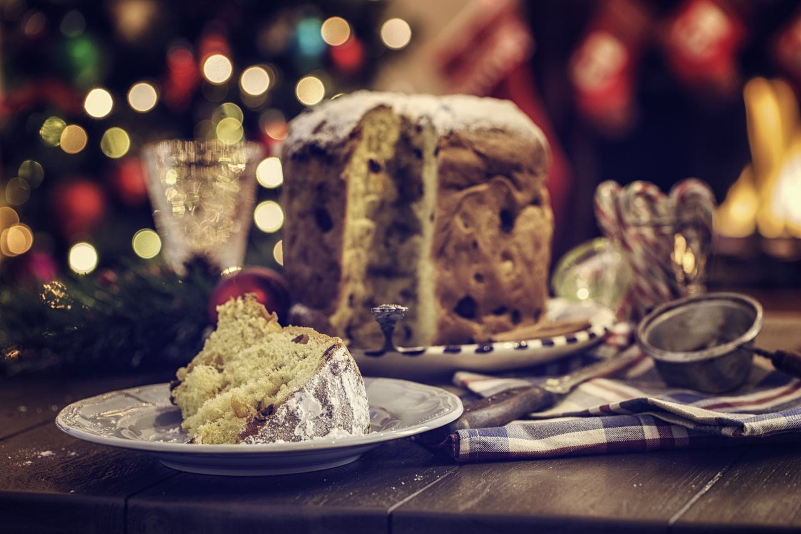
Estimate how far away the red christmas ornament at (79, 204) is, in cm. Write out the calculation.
Opposite edges: (79, 179), (79, 235)
Real span across the line of sight ≈ 4.8 cm
Span in the image = 235 − 179 = 56 px
Focal length ≈ 1870 px
Distance from the camera = focal length × real span / span in the image = 1870 × 4.8 / 56 = 160.3 cm
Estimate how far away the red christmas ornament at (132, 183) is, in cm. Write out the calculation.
Opposite edges: (127, 158), (133, 204)
Real span across the line of sight ≈ 4.0 cm
Span in the image = √((133 − 127)² + (204 − 158)²) = 46 px
Distance from the camera = focal length × real span / span in the image = 1870 × 4.0 / 46 = 162.6 cm
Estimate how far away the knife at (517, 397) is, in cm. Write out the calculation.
Opposite edges: (419, 436), (638, 362)
Real span across the line of sight ≈ 12.8 cm
Span in the image = √((638 − 419)² + (436 − 362)²) = 231 px
Distance from the camera = focal length × real span / span in the image = 1870 × 12.8 / 231 = 103.6 cm
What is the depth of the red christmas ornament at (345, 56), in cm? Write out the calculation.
Opposite edges: (333, 62), (362, 45)
Real span across the line of sight ≈ 3.0 cm
Span in the image = √((362 − 333)² + (62 − 45)²) = 34 px
Distance from the camera = focal length × real span / span in the image = 1870 × 3.0 / 34 = 165.0 cm
